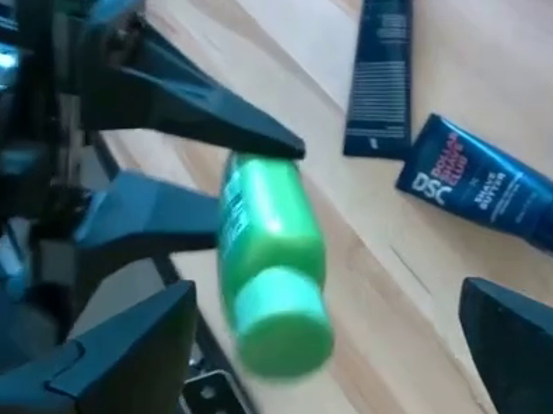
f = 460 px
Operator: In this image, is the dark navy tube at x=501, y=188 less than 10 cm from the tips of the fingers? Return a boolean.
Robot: False
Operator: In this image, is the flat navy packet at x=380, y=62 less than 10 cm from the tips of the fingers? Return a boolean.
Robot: False
